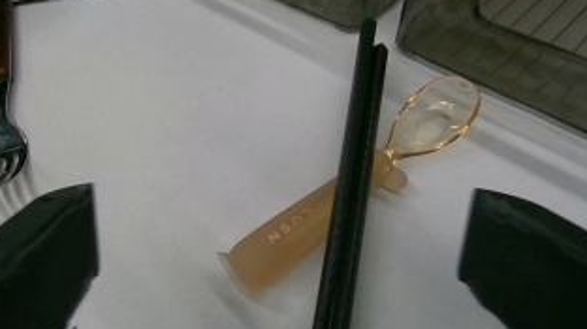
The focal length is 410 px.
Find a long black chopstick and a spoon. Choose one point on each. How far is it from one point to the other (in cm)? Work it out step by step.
Long black chopstick: pixel (347, 232), depth ≈ 14.3 cm
Spoon: pixel (441, 109), depth ≈ 18.2 cm
Difference across the image ≈ 7.2 cm
Depth difference = 18.2 − 14.3 = 3.9 cm
Total distance = √(difference across the image² + depth difference²) = √(7.2² + 3.9²) = 8.2 cm
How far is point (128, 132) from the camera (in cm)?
20.6
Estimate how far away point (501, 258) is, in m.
0.07
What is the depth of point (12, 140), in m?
0.21
